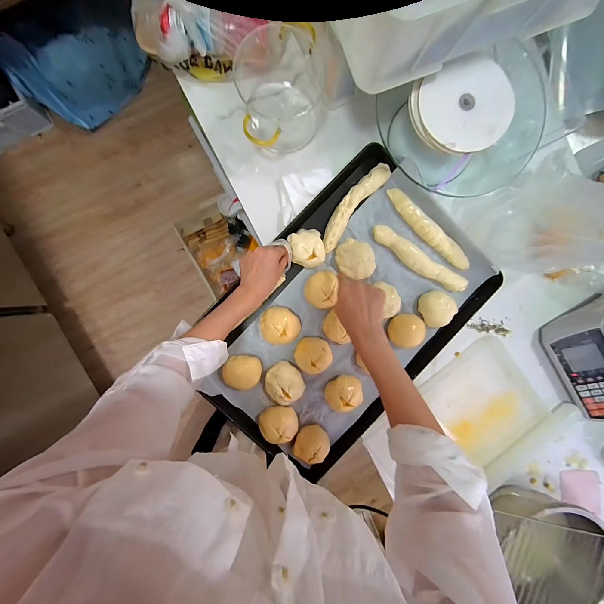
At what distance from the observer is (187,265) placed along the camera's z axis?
1331 mm

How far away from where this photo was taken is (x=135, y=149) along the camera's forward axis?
1302 millimetres

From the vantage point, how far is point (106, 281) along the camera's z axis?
4.198 feet

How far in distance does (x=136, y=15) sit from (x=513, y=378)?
1.02m

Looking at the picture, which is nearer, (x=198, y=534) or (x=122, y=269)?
(x=198, y=534)

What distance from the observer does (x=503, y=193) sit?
475 millimetres

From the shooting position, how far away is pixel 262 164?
0.54m

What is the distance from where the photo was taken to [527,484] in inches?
23.57

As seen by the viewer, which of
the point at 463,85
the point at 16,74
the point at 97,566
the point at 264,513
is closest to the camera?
the point at 97,566

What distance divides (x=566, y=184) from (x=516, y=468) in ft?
1.97

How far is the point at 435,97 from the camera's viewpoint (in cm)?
42.6

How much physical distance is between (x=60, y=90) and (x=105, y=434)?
63.64 inches

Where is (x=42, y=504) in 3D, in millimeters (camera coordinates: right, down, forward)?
(-165, 129, 167)

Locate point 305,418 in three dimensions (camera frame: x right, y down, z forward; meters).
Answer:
(0.008, 0.246, 0.554)

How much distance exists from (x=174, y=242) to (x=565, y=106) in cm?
141.9

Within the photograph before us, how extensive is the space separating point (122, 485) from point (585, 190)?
2.319 ft

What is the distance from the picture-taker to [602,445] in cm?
61.1

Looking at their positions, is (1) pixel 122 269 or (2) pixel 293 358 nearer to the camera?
(2) pixel 293 358

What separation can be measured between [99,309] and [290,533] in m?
1.46

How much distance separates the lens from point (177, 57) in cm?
46.7

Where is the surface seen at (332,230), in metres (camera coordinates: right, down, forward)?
(0.060, -0.143, 0.522)

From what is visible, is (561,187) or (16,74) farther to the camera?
(16,74)

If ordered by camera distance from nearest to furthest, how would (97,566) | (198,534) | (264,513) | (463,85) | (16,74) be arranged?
(97,566), (198,534), (264,513), (463,85), (16,74)
